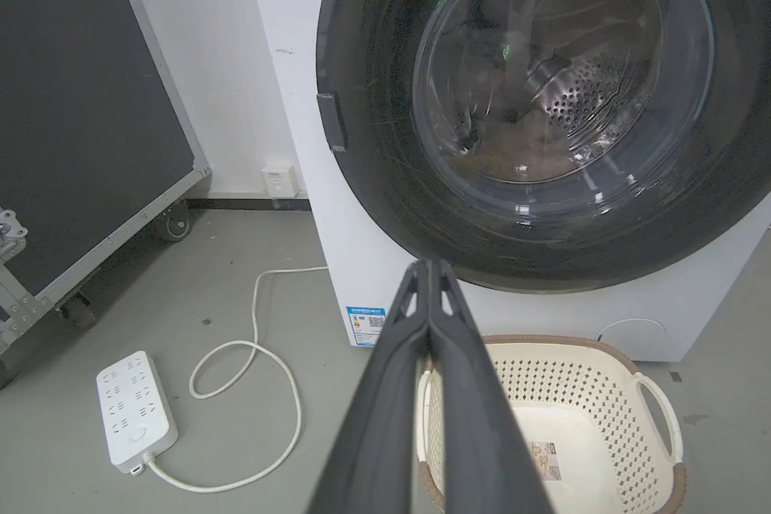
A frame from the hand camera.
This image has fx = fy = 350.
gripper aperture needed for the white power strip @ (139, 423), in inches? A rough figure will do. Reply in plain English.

4 in, roughly.

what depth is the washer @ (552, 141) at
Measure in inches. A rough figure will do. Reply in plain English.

About 17 in.

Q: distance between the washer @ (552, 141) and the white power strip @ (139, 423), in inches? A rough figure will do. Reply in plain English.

approx 32 in

